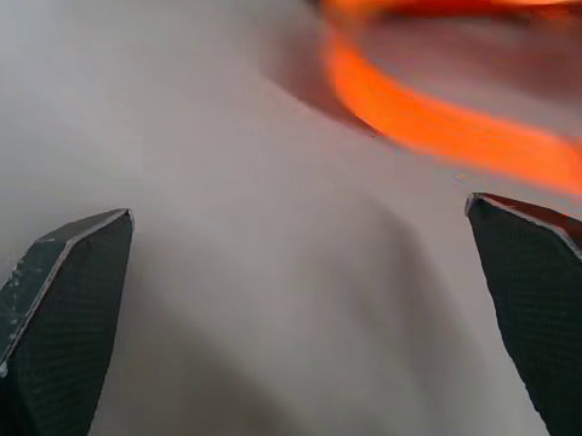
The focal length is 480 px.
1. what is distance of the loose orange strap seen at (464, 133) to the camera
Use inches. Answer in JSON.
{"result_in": 6.5}
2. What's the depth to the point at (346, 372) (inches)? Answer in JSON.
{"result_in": 4.0}
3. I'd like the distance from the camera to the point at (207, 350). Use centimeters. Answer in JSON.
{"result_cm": 9.8}
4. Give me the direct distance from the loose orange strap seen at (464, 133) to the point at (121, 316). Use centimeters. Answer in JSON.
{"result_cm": 12.6}
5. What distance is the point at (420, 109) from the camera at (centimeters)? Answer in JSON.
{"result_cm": 16.5}
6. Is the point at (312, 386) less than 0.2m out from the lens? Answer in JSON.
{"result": true}
